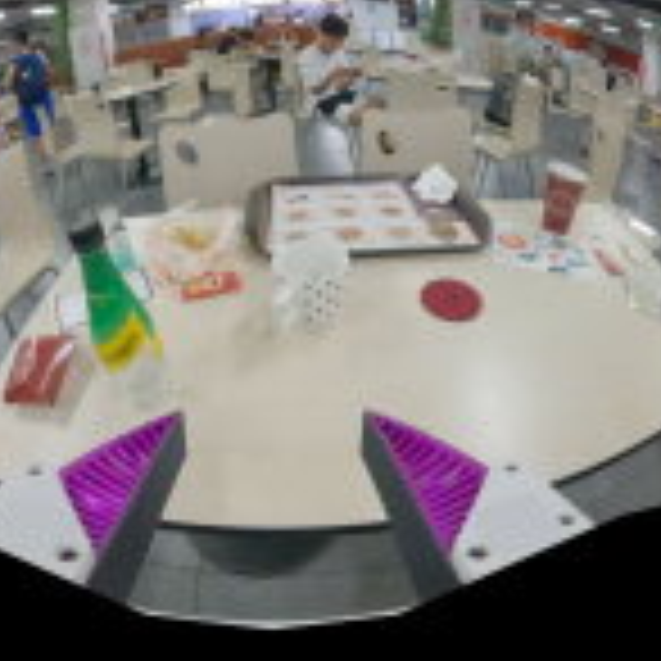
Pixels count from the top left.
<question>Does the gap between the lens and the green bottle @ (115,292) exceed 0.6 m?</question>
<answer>no</answer>
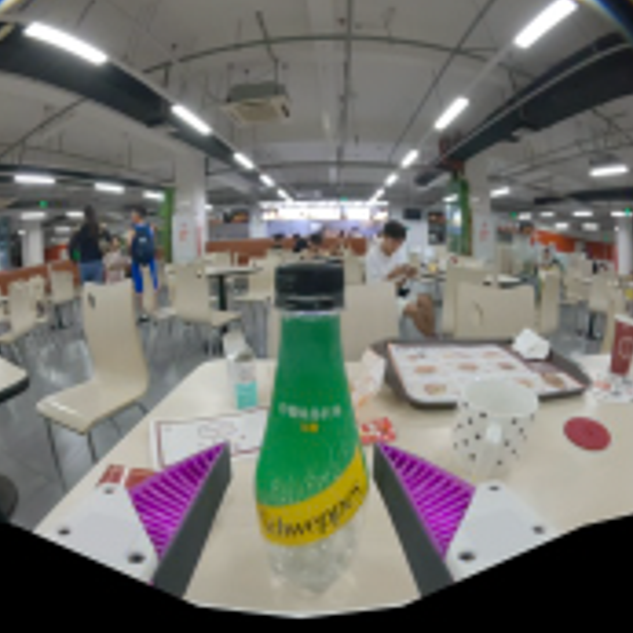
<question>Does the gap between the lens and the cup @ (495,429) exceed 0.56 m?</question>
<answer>no</answer>
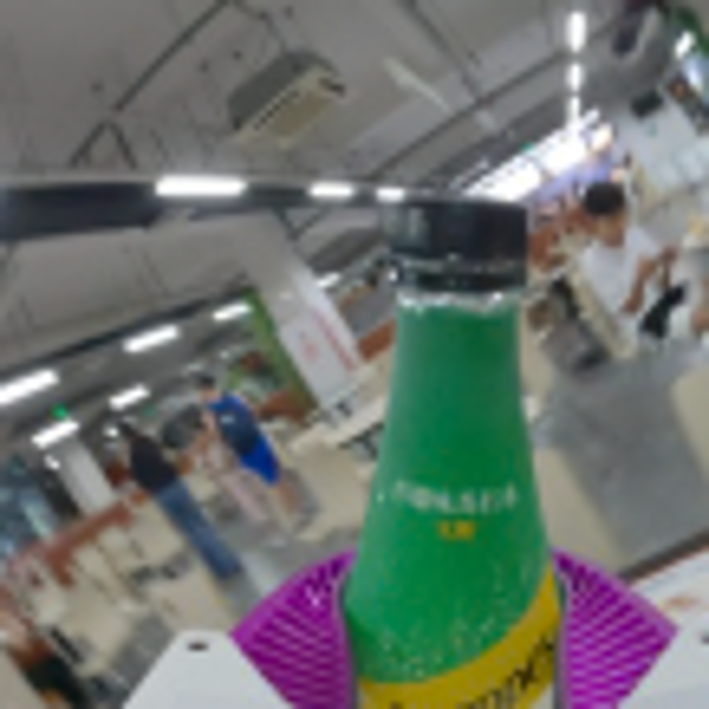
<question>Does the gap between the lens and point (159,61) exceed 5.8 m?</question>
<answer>no</answer>
